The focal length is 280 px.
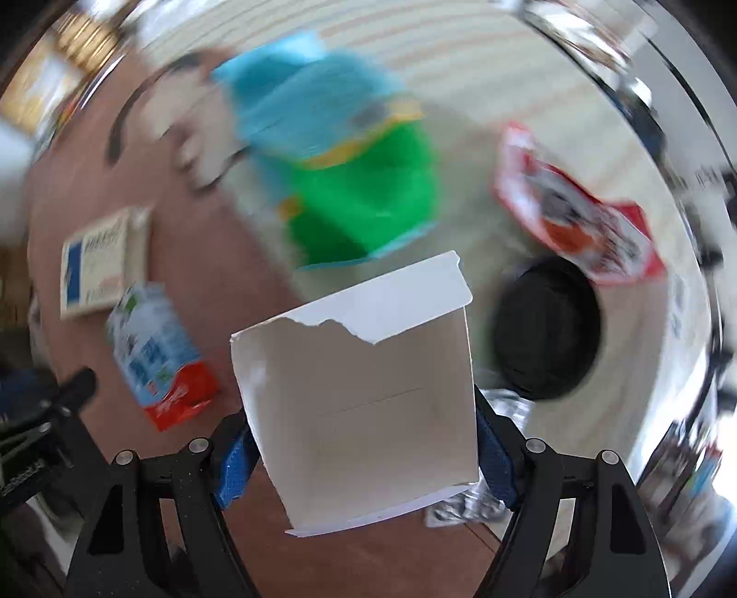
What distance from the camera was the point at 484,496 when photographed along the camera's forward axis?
171 mm

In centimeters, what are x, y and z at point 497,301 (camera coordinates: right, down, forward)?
(8.5, -0.4, 17.1)

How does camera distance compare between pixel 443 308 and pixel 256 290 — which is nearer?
pixel 443 308

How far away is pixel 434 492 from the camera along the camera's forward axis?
0.086m

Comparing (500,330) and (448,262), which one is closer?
(448,262)

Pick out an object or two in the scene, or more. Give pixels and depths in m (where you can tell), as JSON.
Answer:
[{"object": "torn white cardboard box", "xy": [359, 396]}, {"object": "striped mat", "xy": [484, 92], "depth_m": 0.169}, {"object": "medicine box", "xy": [97, 262]}, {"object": "crumpled silvery wrapper", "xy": [475, 502], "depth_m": 0.171}]

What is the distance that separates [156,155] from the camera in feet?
0.549

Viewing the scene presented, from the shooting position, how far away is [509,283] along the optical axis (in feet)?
0.561

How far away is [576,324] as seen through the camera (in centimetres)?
17.2

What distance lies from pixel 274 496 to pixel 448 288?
197 millimetres

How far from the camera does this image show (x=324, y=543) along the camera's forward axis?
0.172 meters

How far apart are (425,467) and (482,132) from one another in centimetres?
21.5

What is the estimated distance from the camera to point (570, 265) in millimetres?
168

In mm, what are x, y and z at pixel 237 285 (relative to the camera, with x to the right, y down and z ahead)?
(-82, -13, 169)

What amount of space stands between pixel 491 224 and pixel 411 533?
24.2 cm

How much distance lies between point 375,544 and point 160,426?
0.622ft

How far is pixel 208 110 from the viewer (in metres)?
0.167
